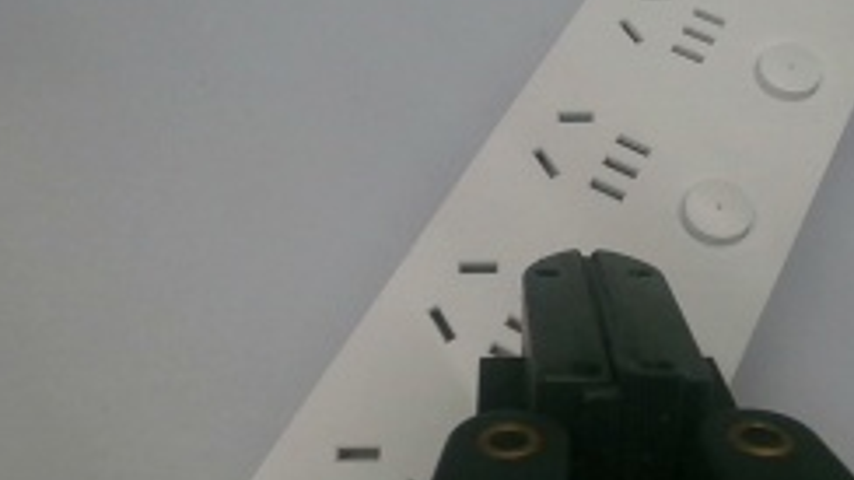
Give me the direct distance from the power strip at pixel (659, 145) to the round button at pixel (719, 211). Report lengths in centimetres. -> 2.0 centimetres
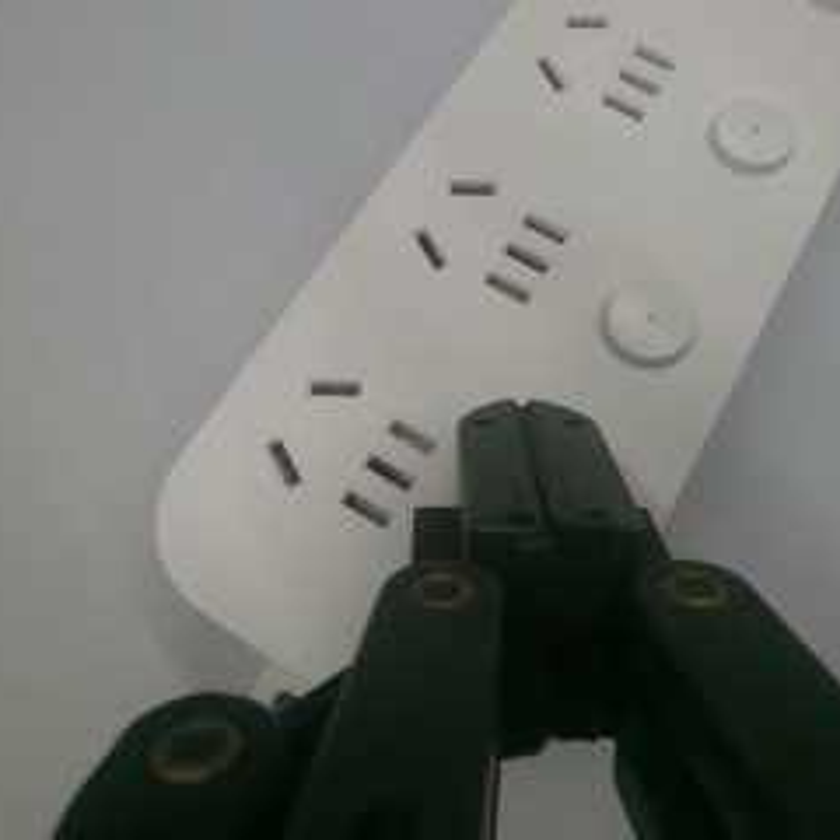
Give me the direct distance from the power strip at pixel (558, 264) to the round button at pixel (645, 313). Report lengths in centimetres. -> 1.6 centimetres
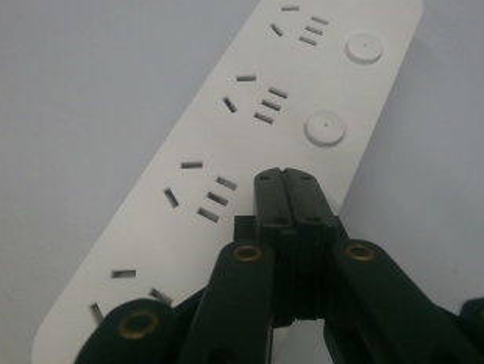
Give me the direct distance from the round button at pixel (323, 124) to the power strip at pixel (283, 111). Report lengths in centimetres. -> 1.6 centimetres
